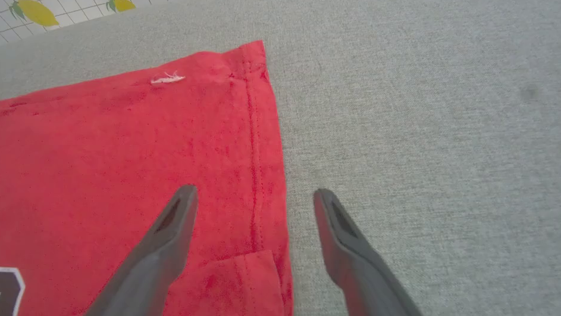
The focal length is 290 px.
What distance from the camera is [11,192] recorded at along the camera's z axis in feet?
0.56

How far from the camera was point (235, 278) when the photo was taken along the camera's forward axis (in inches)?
4.66

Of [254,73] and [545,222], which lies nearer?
[545,222]

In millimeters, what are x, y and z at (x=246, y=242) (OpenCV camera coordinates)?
(-16, 40, 136)

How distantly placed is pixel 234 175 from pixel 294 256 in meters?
0.05

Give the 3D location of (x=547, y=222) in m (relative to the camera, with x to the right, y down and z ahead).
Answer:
(0.116, 0.028, 0.138)

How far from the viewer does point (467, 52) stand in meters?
0.20

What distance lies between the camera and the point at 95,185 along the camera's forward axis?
165 millimetres

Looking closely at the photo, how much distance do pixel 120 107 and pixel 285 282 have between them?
16.9 centimetres

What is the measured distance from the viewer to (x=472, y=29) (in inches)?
8.50

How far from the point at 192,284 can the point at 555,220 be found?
162mm

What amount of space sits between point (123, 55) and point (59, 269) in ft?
0.62

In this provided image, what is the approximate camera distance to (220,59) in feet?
0.71

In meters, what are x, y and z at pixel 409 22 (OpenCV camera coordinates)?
(0.094, -0.099, 0.228)

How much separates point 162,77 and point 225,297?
169 mm

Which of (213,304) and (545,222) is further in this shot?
(545,222)

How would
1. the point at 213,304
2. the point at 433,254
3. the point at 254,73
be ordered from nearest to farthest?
the point at 213,304 → the point at 433,254 → the point at 254,73

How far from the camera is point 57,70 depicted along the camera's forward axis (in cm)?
25.2

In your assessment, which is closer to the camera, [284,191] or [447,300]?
[447,300]

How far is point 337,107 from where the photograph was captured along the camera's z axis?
184mm

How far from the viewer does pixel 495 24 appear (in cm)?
21.8

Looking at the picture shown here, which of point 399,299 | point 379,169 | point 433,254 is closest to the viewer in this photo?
point 399,299

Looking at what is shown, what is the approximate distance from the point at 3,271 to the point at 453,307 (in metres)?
0.23
